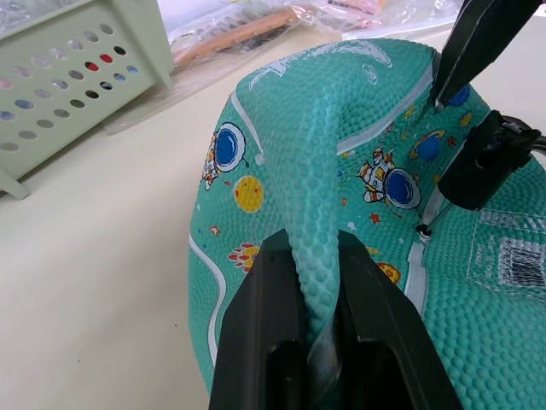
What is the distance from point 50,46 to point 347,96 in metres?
0.286

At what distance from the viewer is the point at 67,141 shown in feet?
0.976

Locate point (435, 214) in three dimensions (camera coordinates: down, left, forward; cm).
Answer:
(0.4, -7.3, 15.2)

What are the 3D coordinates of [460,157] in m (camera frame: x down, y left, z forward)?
(-0.020, -0.077, 0.137)

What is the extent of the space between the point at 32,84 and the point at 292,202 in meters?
0.294

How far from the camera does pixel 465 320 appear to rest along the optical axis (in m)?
0.089

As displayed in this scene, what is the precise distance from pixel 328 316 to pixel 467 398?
0.040 m

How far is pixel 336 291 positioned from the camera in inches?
2.50

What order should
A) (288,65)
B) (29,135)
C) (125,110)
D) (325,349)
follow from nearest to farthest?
(325,349), (288,65), (29,135), (125,110)

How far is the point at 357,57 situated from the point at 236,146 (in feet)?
0.163

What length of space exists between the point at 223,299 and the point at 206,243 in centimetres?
2.5

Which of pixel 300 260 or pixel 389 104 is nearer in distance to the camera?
pixel 300 260

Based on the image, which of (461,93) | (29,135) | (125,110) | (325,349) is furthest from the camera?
(125,110)

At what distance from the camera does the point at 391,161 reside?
14.7 cm

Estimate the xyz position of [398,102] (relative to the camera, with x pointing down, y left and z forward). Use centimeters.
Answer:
(-3.6, -4.3, 11.7)

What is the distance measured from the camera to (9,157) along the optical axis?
0.265 meters

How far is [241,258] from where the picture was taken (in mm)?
118

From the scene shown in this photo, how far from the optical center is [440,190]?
148 millimetres

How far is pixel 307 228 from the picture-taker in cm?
6.7

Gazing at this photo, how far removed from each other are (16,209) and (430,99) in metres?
0.330

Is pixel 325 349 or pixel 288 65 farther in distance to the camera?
pixel 288 65

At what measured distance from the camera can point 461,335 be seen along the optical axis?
85mm

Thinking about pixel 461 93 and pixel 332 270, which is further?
pixel 461 93
